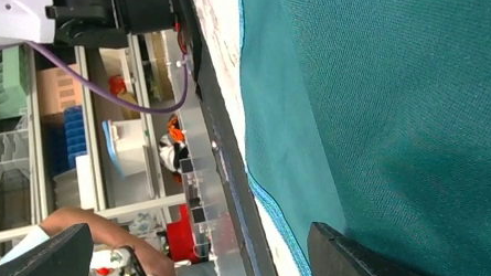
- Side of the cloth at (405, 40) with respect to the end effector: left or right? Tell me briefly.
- Right, no doubt.
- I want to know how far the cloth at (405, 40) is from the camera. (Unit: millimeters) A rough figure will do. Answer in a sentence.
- It's roughly 93mm from the lens.
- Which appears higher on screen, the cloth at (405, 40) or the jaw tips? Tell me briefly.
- In the shot, the cloth at (405, 40) appears higher than the jaw tips.
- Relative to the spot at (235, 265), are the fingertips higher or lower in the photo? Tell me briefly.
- In the photo, the fingertips appear higher than the spot at (235, 265).
